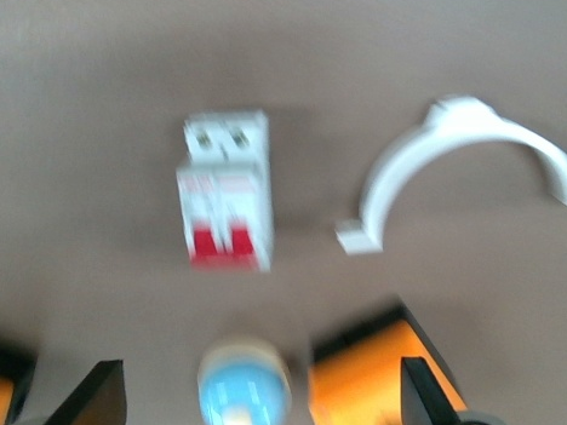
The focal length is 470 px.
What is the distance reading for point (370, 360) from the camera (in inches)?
10.95

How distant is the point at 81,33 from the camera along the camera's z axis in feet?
0.828

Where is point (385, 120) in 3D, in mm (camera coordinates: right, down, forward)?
(58, -52, 261)

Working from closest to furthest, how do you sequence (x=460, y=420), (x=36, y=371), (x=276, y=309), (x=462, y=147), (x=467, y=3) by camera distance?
1. (x=460, y=420)
2. (x=467, y=3)
3. (x=462, y=147)
4. (x=276, y=309)
5. (x=36, y=371)

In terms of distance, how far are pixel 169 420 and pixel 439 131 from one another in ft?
0.952

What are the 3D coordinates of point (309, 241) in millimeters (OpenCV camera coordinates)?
(16, 18, 295)

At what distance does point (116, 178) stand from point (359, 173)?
0.146 metres

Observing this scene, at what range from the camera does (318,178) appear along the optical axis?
0.278 m

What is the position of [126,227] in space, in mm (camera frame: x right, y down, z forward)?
(-99, 9, 299)

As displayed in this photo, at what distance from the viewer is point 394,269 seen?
29.9 centimetres

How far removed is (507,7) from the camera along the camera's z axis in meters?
0.234

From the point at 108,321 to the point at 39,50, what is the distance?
0.181 m

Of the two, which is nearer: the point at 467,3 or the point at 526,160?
the point at 467,3

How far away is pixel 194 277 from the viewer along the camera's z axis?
31.1 centimetres

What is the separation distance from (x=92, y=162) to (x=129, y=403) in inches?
7.53

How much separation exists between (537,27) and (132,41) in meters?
0.215

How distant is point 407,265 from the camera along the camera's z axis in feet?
0.978

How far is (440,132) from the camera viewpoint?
24.8 cm

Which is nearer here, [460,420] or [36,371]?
[460,420]

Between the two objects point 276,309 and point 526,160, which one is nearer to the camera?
point 526,160

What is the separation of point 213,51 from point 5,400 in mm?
264

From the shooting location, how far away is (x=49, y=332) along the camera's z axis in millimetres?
337

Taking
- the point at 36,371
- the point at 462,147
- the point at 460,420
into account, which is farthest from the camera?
the point at 36,371
